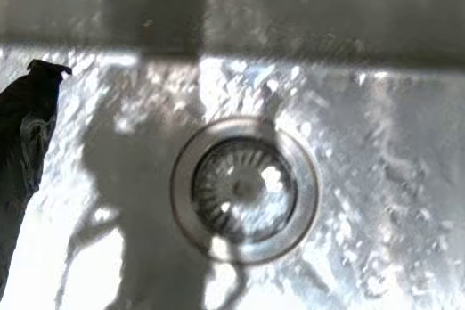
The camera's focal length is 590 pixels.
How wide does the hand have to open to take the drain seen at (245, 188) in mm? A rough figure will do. 113mm.
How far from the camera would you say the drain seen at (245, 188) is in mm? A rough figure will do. 455mm.
